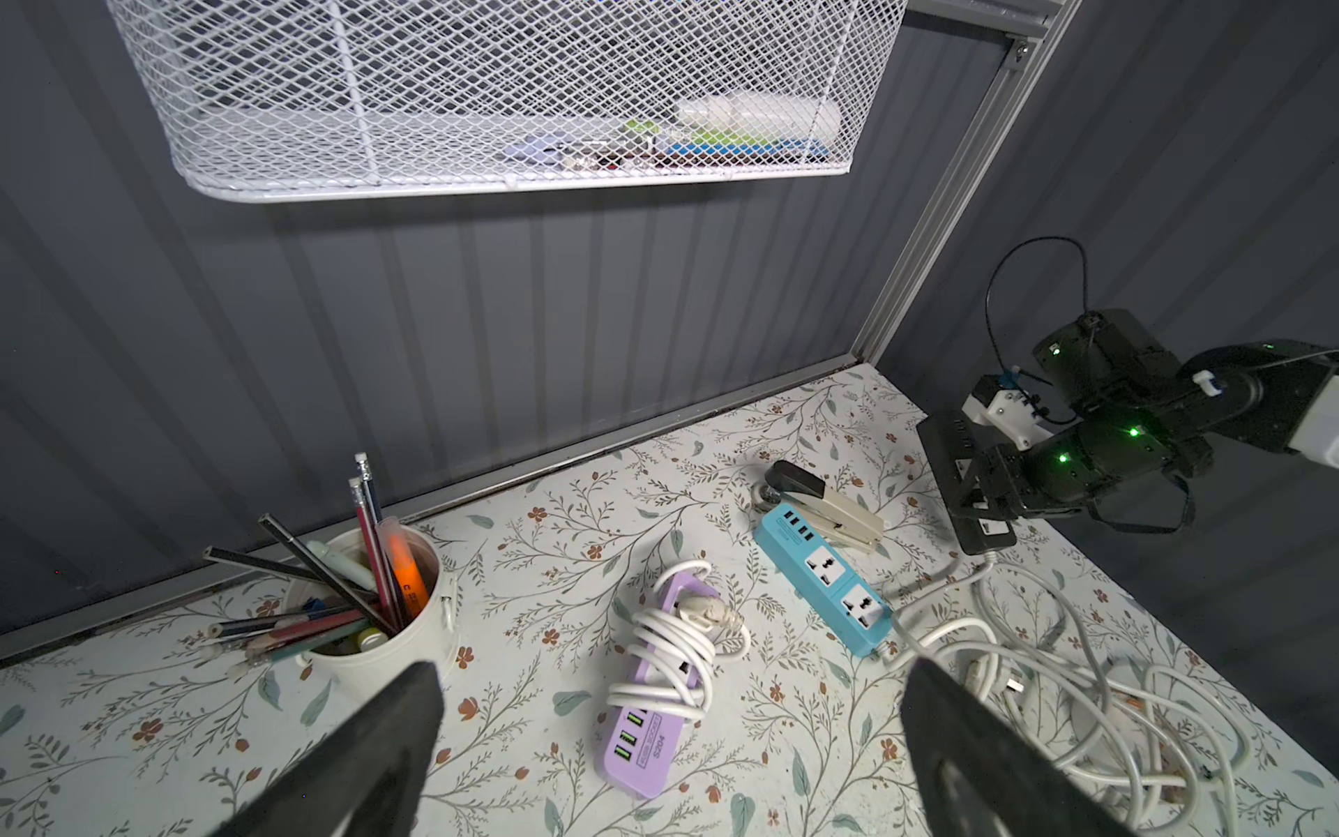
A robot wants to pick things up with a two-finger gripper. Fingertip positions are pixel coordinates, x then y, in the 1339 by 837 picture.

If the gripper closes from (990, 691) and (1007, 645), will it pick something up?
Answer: Yes

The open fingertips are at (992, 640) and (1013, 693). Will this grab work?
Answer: Yes

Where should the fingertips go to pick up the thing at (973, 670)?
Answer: [[978, 636], [996, 683]]

